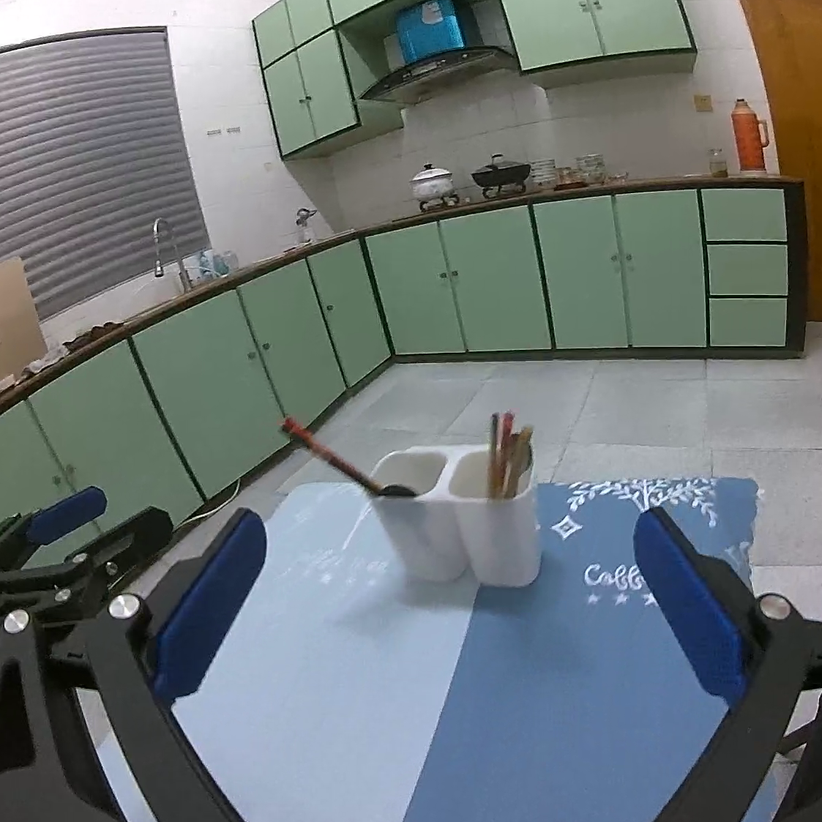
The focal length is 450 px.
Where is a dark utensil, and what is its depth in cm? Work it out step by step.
Position in the image: (288, 427)
Edge pixels: (280, 426), (401, 497)
Size in pixels = sqrt((401 - 280)^2 + (497 - 426)^2) = 140 px
Physical size ≈ 11.8 cm
Distance from the camera = focal length * physical size / size in pixels = 450 * 11.8 / 140 = 37.9 cm
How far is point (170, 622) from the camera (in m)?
0.067
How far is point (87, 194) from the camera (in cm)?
136.7
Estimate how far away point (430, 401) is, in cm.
200.6
